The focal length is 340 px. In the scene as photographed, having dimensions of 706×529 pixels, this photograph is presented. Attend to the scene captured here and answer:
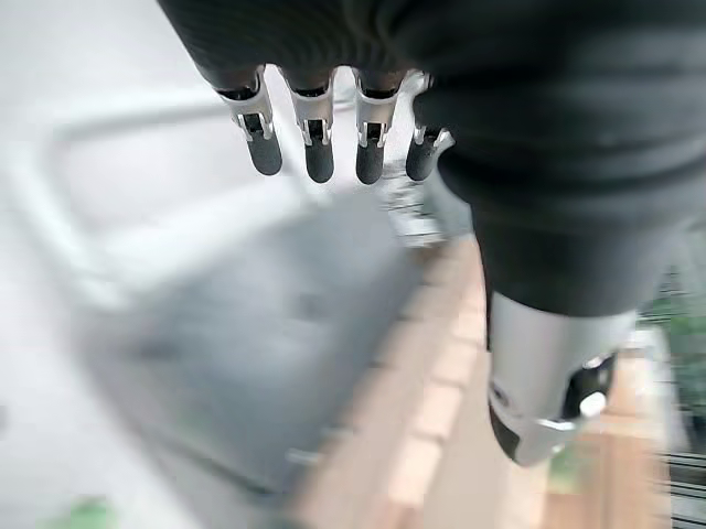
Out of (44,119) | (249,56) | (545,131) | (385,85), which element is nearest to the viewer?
(545,131)

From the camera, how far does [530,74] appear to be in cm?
4.9

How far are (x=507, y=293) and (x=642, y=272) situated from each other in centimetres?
2.6

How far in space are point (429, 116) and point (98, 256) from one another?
591 millimetres

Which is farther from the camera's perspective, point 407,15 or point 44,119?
point 44,119

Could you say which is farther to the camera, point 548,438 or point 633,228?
point 548,438

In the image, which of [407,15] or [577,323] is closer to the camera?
[407,15]

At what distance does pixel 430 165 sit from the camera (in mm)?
165

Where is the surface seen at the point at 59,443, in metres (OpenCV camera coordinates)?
(-0.397, 0.211, 0.457)

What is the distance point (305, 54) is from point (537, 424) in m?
0.120

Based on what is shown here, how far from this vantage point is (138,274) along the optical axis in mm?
546

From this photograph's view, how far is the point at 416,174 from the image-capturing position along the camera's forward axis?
0.576 ft

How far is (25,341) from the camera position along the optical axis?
0.449m

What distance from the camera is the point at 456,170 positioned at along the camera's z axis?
72 millimetres

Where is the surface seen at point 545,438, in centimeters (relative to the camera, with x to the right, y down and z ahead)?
(6.0, 5.0, 11.2)

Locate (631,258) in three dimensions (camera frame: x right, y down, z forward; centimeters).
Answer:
(5.2, -0.5, 6.7)

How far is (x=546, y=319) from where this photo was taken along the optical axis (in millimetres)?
83

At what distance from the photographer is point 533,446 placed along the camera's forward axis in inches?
4.72

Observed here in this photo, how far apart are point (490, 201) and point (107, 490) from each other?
0.639m

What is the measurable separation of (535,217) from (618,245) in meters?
0.016

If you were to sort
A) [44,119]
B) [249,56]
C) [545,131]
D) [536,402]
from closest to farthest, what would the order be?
1. [545,131]
2. [249,56]
3. [536,402]
4. [44,119]

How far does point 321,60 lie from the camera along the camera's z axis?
7.6 cm

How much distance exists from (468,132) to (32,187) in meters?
0.628
